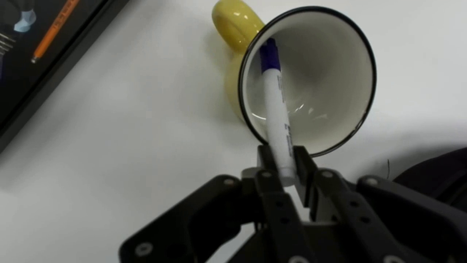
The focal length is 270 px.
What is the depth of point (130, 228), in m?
0.264
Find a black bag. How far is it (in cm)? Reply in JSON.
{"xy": [434, 178], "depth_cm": 23.9}
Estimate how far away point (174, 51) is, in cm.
23.7
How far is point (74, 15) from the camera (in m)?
0.189
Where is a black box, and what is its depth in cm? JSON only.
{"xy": [32, 80], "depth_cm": 19.3}
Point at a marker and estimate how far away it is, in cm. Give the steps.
Pixel: (277, 113)
Endpoints: (266, 114), (287, 111)
Size in the image = sqrt((287 - 266)**2 + (114 - 111)**2) = 21 px
Actual size ~ 1.3 cm
Depth = focal length * actual size / size in the image = 270 * 1.3 / 21 = 16.7 cm
